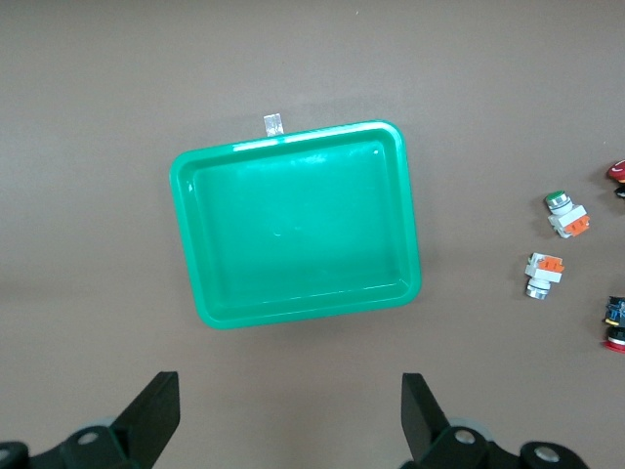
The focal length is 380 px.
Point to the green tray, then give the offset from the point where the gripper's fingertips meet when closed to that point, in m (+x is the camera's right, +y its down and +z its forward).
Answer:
[293, 225], offset (-0.023, -0.082, 0.401)

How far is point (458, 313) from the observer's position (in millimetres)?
581

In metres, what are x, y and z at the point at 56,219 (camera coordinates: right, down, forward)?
(-0.402, -0.030, 0.581)

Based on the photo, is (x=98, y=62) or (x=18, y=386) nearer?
(x=98, y=62)

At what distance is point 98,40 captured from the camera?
0.53m

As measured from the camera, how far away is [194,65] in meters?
0.53

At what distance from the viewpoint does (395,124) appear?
1.756 feet

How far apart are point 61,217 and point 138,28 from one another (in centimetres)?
30.4

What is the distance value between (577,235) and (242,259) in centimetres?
49.9

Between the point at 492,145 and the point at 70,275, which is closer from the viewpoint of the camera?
the point at 492,145

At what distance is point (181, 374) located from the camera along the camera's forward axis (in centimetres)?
61.9

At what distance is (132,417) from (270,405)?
1.816ft

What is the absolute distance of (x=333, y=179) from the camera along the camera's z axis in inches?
21.68

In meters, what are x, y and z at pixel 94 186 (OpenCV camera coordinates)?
(-0.335, -0.080, 0.569)

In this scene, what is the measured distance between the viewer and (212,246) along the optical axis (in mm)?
575

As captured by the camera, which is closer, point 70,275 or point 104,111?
point 104,111

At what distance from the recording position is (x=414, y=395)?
131 mm

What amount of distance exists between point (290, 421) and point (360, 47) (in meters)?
0.59

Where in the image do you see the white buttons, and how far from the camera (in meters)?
(544, 275), 0.548 meters
